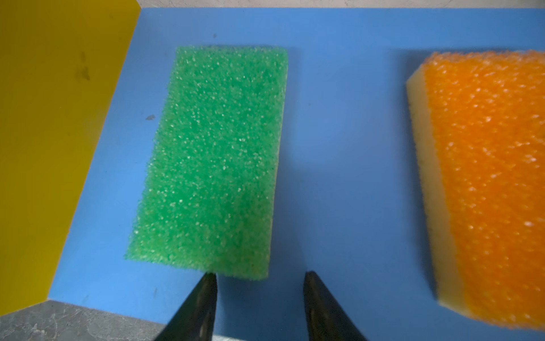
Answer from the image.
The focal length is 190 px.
How far is the bright green sponge located at 212,159 from the blue board located at 339,118? Roughly is fine. Say it as you would aloud.
Answer:
Eight centimetres
How far is the spot at 278,283 from the orange sponge located at 486,177? Roughly is fine. Say it as you would aloud.
Answer:
Eleven centimetres
How far is the spot at 481,198 from the spot at 114,200? Roughly is fine. Say it as you would aloud.
Answer:
Nineteen centimetres
